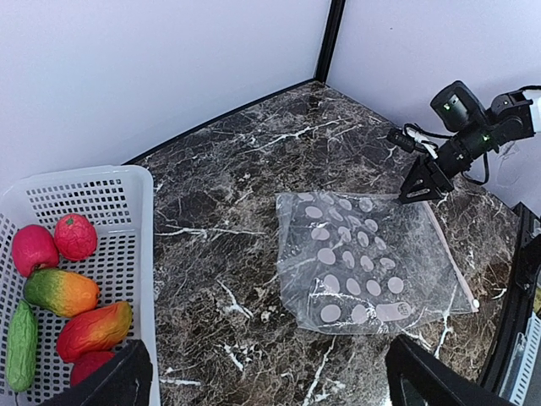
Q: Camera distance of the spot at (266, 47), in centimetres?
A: 63.3 centimetres
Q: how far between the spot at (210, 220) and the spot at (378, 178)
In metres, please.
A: 0.345 metres
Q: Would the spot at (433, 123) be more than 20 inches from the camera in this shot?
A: yes
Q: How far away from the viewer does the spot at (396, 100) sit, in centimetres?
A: 73.5 centimetres
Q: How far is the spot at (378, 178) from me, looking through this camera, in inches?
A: 22.1 inches
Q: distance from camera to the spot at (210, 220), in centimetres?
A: 45.3 centimetres
